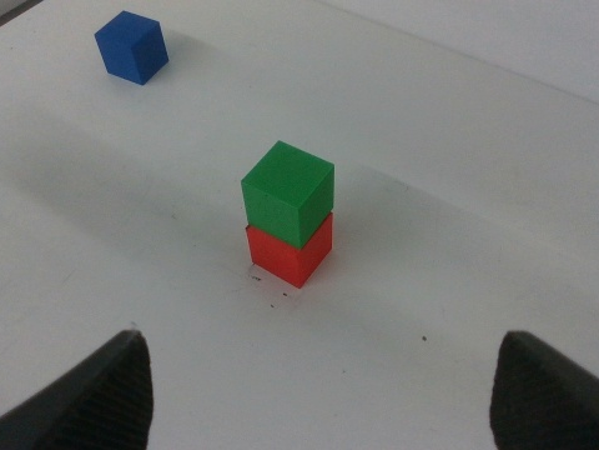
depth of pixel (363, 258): 49 centimeters.
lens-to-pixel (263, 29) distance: 68 centimeters.
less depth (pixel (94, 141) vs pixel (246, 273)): Pixel (246, 273).
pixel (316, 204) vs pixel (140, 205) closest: Pixel (316, 204).
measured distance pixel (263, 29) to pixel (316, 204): 35 centimeters.
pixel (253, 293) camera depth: 47 centimeters.
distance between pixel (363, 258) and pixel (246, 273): 10 centimeters.
